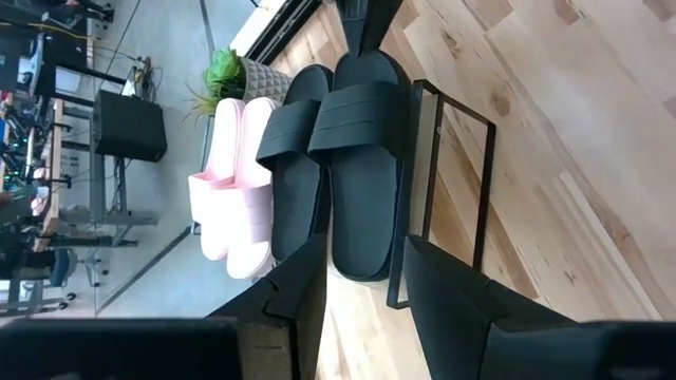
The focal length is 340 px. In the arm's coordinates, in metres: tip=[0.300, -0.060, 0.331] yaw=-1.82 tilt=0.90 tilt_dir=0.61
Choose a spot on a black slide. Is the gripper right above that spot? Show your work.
Black slide: pixel (360, 135)
Going straight down, the gripper lands at: (580, 255)
Error right in the picture ≈ -0.107 m
Error up in the picture ≈ 0.100 m
Picture right, in the arm's axes = (cos(yaw), sin(yaw)) = (cos(-1.82), sin(-1.82)) = (-0.247, -0.969)
Picture up, in the arm's axes = (-sin(yaw), cos(yaw)) = (0.969, -0.247)
Move = error right × picture right + error up × picture up = -0.107 × (-0.247, -0.969) + 0.100 × (0.969, -0.247) = (0.123, 0.079) m
New position = tip + move = (0.300, -0.060) + (0.123, 0.079) = (0.423, 0.019) m
Distance to move = √(0.123² + 0.079²) = 0.146 m
Lined up (within 0.02 m)? 0.146 ≥ 0.02, so no
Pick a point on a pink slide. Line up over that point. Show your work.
Pink slide: pixel (230, 189)
Going straight down, the gripper lands at: (580, 255)
Error right in the picture ≈ -0.325 m
Error up in the picture ≈ 0.084 m
Picture right, in the arm's axes = (cos(yaw), sin(yaw)) = (cos(-1.82), sin(-1.82)) = (-0.247, -0.969)
Picture up, in the arm's axes = (-sin(yaw), cos(yaw)) = (0.969, -0.247)
Move = error right × picture right + error up × picture up = -0.325 × (-0.247, -0.969) + 0.084 × (0.969, -0.247) = (0.162, 0.294) m
New position = tip + move = (0.300, -0.060) + (0.162, 0.294) = (0.462, 0.234) m
Distance to move = √(0.162² + 0.294²) = 0.336 m
Lined up already (within 0.02 m)? 0.336 ≥ 0.02, so no
